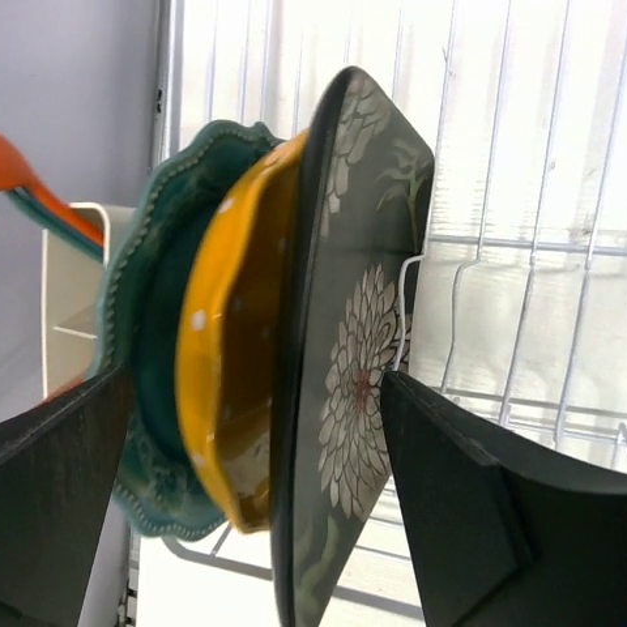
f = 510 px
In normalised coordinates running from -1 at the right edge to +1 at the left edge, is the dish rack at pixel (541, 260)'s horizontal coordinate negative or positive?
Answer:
negative
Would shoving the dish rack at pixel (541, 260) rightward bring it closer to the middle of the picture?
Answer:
no
